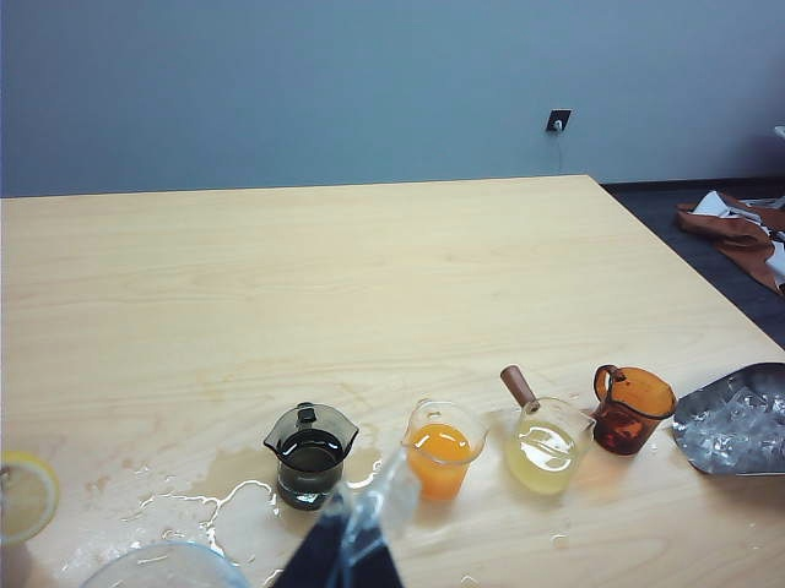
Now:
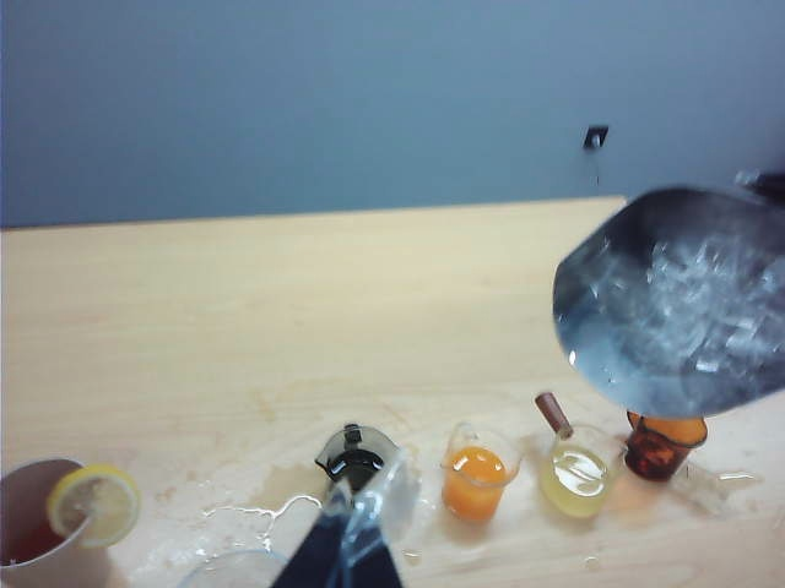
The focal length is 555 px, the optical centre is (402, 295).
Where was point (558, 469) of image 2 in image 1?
[524, 445]
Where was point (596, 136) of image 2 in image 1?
[558, 120]
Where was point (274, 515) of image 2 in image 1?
[219, 502]
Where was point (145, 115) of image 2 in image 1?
[89, 89]
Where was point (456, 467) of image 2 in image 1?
[418, 445]
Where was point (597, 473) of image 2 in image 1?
[565, 448]
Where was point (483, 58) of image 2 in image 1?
[445, 35]
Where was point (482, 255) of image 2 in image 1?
[445, 229]
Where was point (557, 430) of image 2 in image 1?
[523, 405]
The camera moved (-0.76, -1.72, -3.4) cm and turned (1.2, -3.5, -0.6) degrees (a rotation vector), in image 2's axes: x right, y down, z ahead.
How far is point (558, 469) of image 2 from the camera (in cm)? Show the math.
Same point in image 1: (524, 445)
Lens distortion: small
Corrected for the turn = (524, 445) rotated by (-1.2, 3.5, 0.6) degrees = (559, 461)
Parallax in y = 461 - 469 = -8 px, too small to triangulate
Depth by eye ~ 48.9 cm
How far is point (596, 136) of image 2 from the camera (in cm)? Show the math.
Same point in image 1: (558, 120)
Lens distortion: small
Corrected for the turn = (558, 120) rotated by (-1.2, 3.5, 0.6) degrees = (596, 131)
Parallax in y = 131 - 136 = -5 px, too small to triangulate
Depth by eye ~ 222.4 cm
